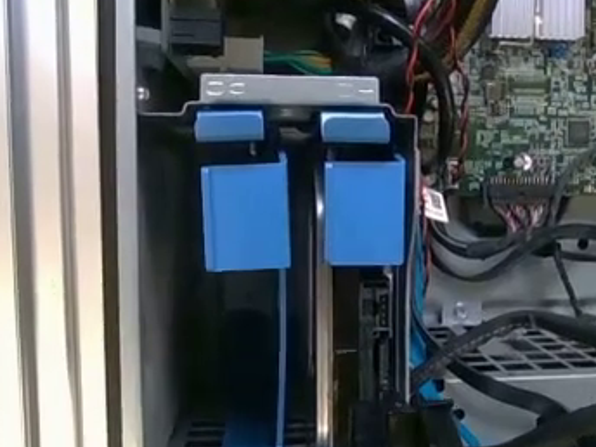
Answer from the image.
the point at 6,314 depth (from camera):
31.6 cm
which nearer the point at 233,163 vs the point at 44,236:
the point at 233,163
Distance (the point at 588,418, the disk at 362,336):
9.3 cm
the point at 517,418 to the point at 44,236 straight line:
21.6 cm
